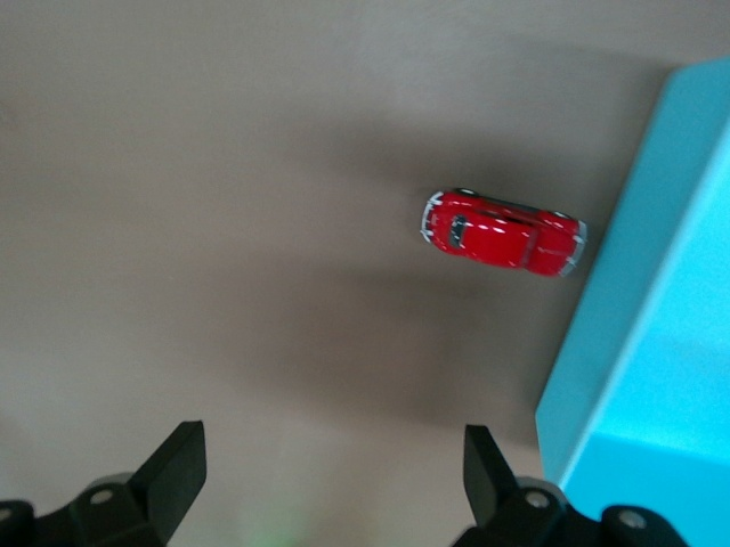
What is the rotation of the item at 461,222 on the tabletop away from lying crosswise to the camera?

10 degrees

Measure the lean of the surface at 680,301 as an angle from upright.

89 degrees

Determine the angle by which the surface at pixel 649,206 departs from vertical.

5 degrees

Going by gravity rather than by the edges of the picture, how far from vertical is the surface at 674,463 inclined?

3 degrees

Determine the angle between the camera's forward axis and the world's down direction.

26 degrees

